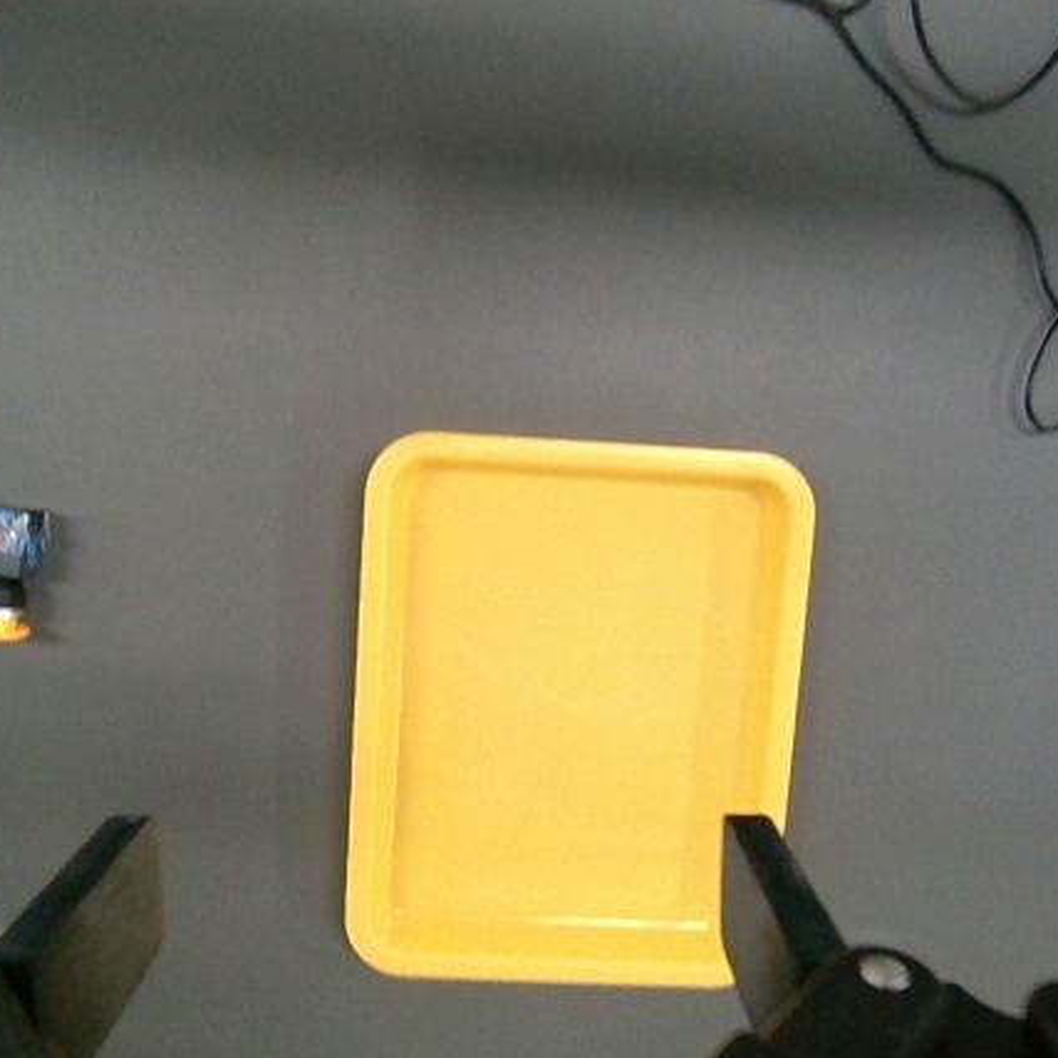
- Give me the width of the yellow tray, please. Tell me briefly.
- Just about 26.6 centimetres.
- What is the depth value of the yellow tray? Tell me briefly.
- The yellow tray sits about 59.8 centimetres away.
